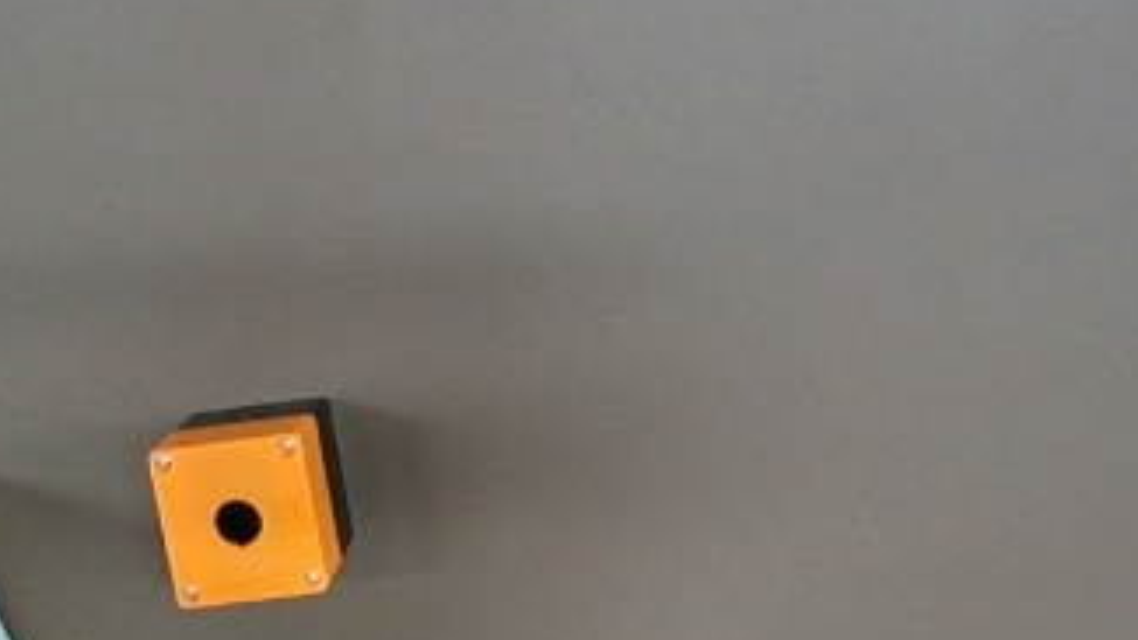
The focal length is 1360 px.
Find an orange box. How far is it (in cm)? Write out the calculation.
Location: (253, 508)
Endpoints: (161, 521), (341, 490)
Size in the image = √((341 − 161)² + (521 − 490)²) = 183 px
Actual size ≈ 8.2 cm
Distance from the camera = focal length × actual size / size in the image = 1360 × 8.2 / 183 = 60.9 cm
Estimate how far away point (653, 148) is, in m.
0.648
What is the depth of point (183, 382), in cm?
67.3
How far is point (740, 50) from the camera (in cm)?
63.9
